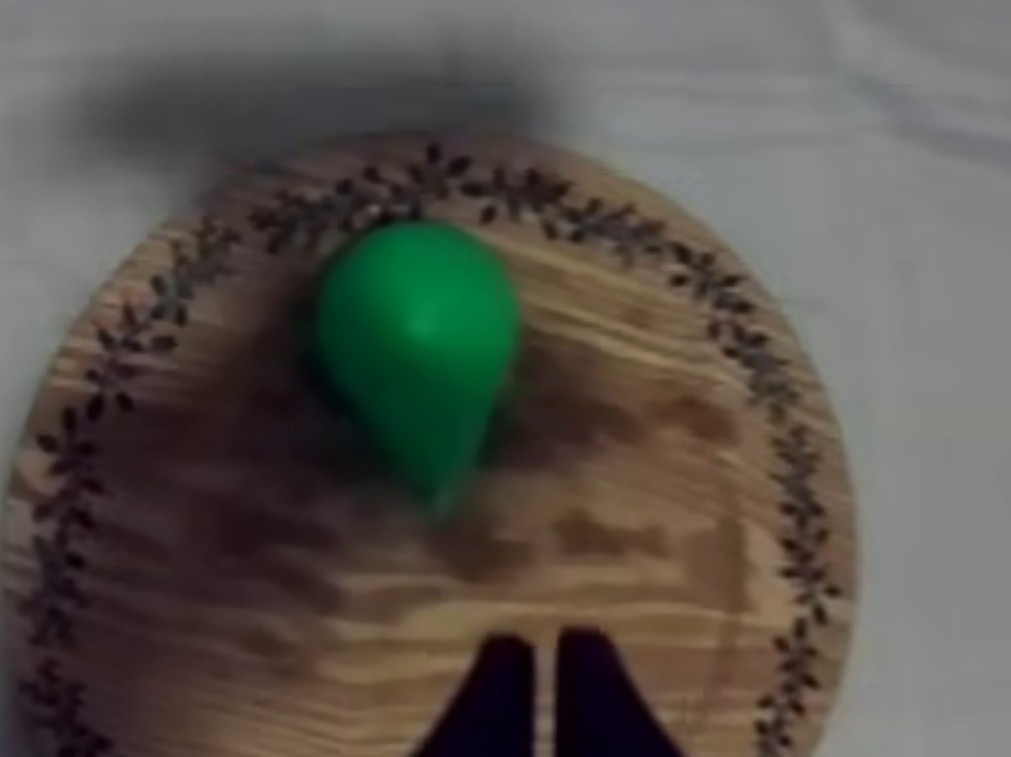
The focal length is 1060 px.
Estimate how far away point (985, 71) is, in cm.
43.4
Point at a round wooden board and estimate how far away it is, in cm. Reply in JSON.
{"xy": [704, 590], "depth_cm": 38.4}
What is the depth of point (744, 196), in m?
0.39
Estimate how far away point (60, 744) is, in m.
0.30
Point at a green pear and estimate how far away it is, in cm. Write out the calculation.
Pixel: (417, 347)
Edges: (353, 241), (491, 421)
Span in pixels = sqrt((491 - 353)^2 + (421 - 241)^2) = 227 px
Actual span: about 6.8 cm
Distance from the camera = focal length * actual span / span in pixels = 1060 * 6.8 / 227 = 31.8 cm
